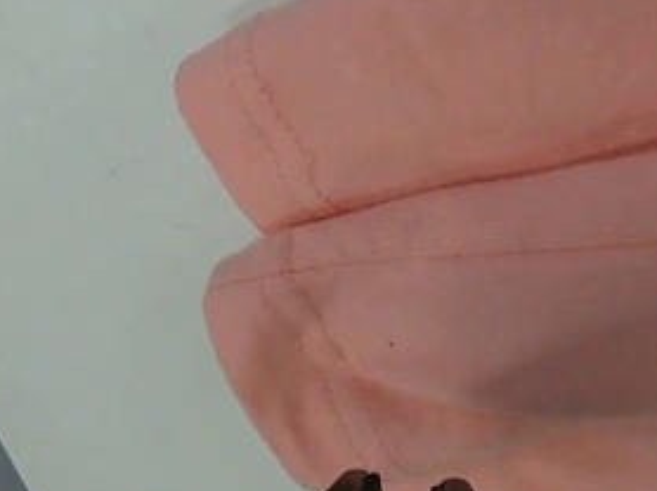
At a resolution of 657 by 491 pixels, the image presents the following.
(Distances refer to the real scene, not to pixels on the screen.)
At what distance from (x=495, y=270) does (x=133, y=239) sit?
0.13 meters

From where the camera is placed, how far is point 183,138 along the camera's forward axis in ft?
0.73

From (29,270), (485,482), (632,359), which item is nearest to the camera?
(632,359)

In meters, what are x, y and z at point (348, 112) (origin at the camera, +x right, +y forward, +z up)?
(0.004, 0.167, 0.023)

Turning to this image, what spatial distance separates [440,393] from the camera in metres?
0.17

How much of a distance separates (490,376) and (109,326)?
14.7 centimetres

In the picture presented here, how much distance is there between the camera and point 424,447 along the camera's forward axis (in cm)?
17.6

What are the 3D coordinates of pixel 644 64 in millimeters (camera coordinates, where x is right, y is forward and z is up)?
(46, 136, 26)

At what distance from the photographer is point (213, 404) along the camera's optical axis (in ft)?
0.84

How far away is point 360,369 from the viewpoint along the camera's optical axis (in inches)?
7.22

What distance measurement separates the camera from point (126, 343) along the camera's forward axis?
0.27 metres

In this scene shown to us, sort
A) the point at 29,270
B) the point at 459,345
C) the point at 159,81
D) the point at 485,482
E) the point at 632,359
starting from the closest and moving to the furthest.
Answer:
the point at 632,359 → the point at 459,345 → the point at 485,482 → the point at 159,81 → the point at 29,270

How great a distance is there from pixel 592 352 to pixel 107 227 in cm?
15.1

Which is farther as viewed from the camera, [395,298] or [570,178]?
[395,298]

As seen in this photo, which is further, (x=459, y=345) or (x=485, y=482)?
(x=485, y=482)

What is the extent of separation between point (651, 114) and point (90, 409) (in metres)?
0.21

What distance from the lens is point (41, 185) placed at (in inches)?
10.48

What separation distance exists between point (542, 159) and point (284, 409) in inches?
2.92

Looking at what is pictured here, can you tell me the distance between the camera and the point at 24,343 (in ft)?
1.01

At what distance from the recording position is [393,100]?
0.16 metres

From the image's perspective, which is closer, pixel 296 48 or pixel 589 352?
pixel 589 352

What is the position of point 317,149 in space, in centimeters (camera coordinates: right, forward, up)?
(-0.1, 17.5, 1.7)

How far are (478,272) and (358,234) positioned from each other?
26 mm
